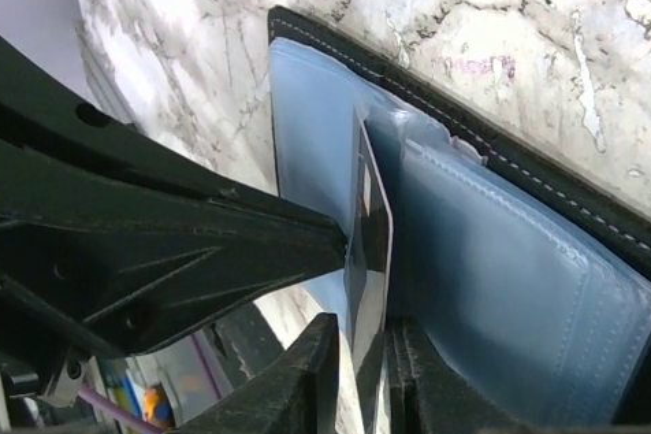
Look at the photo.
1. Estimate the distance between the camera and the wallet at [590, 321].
10.3cm
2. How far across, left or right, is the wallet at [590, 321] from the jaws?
4.1cm to the right
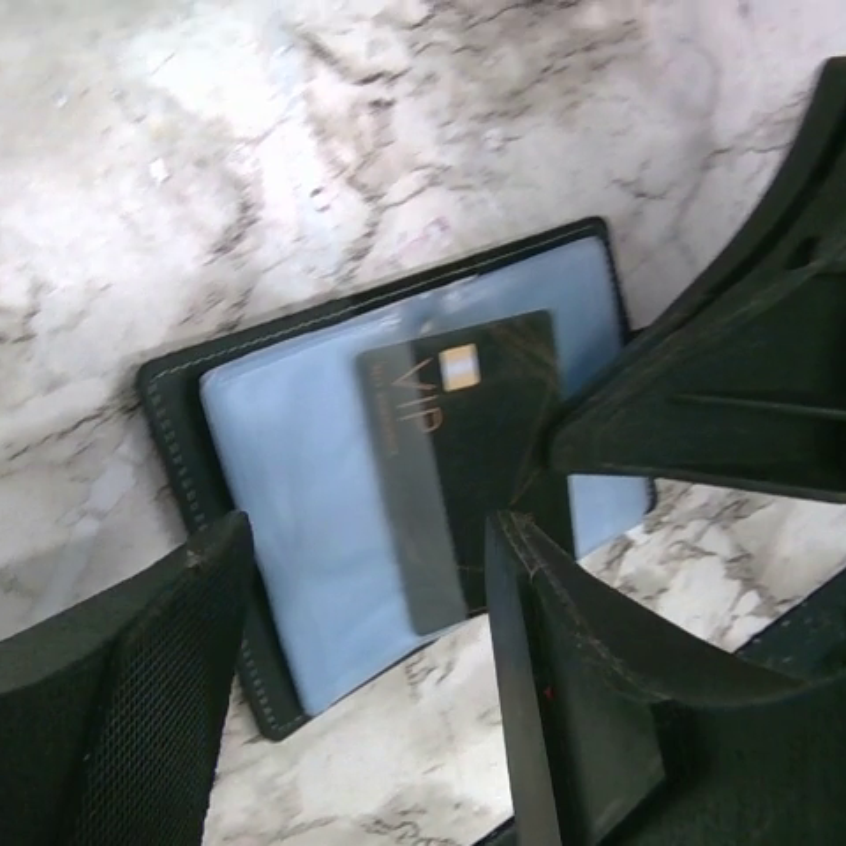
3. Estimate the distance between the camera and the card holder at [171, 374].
17.1cm
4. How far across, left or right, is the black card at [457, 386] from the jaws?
2.1cm to the right
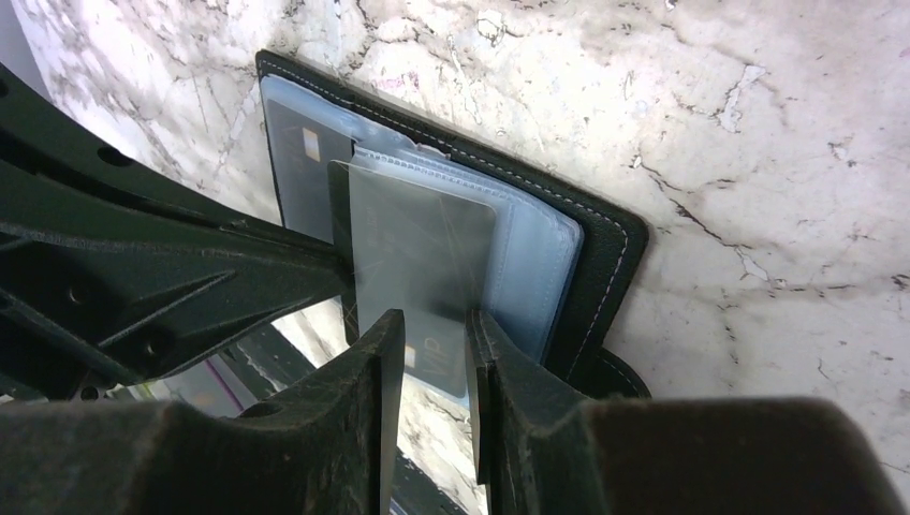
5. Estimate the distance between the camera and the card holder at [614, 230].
10.8cm
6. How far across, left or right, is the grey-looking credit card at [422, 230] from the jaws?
0.4cm to the left
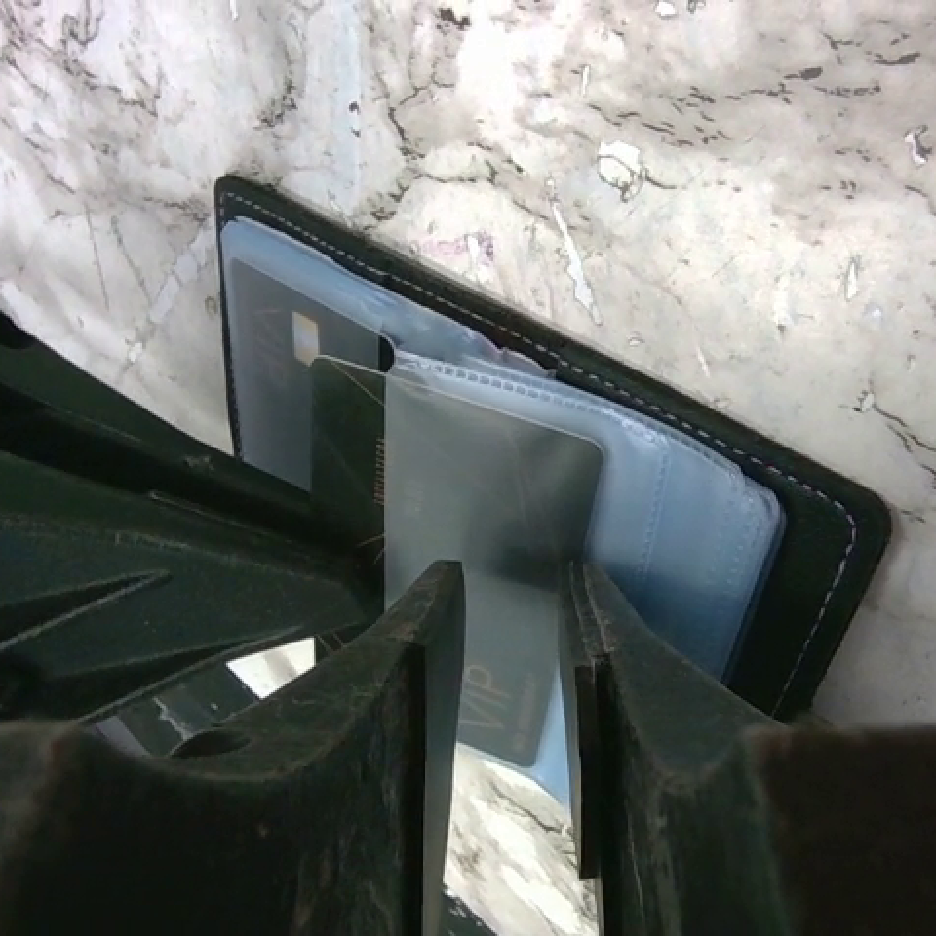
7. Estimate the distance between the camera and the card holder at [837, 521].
11.6cm
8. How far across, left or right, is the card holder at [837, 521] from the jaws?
4.6cm to the right
